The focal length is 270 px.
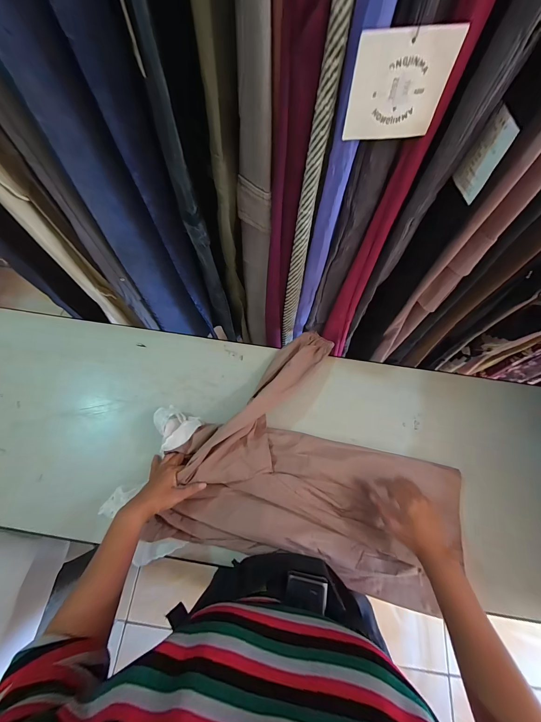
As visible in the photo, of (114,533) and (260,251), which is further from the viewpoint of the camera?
(260,251)

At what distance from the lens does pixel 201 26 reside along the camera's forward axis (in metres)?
0.260

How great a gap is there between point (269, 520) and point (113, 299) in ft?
2.204

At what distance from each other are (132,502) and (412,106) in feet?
2.095

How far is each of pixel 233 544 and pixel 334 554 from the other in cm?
17.9

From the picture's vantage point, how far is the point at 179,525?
49.2 centimetres

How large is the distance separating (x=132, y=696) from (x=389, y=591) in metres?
0.441

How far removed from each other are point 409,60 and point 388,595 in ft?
2.380

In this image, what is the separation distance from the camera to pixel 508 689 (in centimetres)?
29.9

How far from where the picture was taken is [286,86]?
0.286 m

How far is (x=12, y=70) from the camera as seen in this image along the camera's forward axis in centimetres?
30.6

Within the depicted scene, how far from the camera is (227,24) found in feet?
0.902

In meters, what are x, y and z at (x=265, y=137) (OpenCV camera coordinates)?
(-0.006, -0.269, 0.329)

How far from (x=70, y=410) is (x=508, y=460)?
0.969 metres

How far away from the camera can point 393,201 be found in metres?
0.387

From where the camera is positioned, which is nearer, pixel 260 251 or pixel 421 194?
pixel 421 194

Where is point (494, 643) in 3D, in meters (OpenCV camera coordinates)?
(0.267, 0.337, 0.325)

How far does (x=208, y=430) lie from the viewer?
55.8 centimetres

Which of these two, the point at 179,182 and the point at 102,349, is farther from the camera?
the point at 102,349

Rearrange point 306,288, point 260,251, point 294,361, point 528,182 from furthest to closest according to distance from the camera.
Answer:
1. point 294,361
2. point 306,288
3. point 260,251
4. point 528,182

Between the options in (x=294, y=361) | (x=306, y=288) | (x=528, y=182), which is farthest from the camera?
(x=294, y=361)

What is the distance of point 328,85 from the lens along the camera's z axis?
27.5cm

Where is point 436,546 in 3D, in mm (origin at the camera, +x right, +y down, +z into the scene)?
(240, 267, 394)
